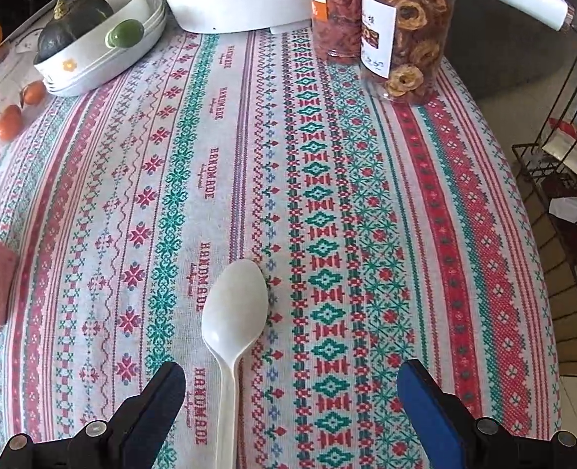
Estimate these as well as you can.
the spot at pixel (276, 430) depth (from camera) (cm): 12.4
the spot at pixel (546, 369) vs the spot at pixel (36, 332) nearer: spot at pixel (546, 369)
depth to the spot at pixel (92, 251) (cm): 18.5
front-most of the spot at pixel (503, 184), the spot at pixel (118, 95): spot at pixel (503, 184)
